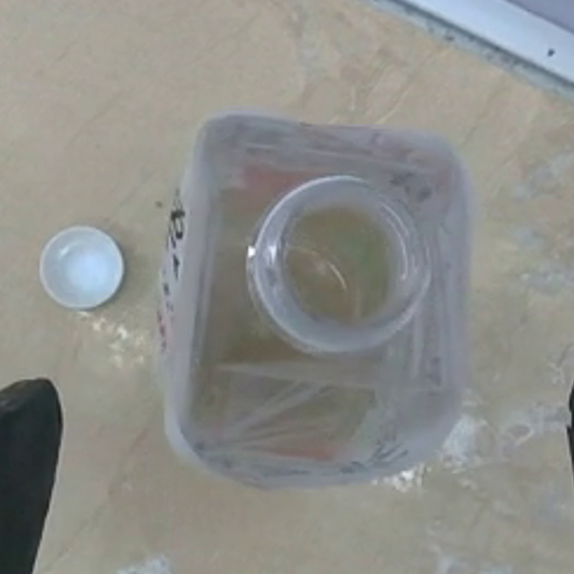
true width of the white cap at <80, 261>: 0.032 m.
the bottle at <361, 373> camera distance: 0.185 m.
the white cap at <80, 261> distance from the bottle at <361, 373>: 0.197 m.
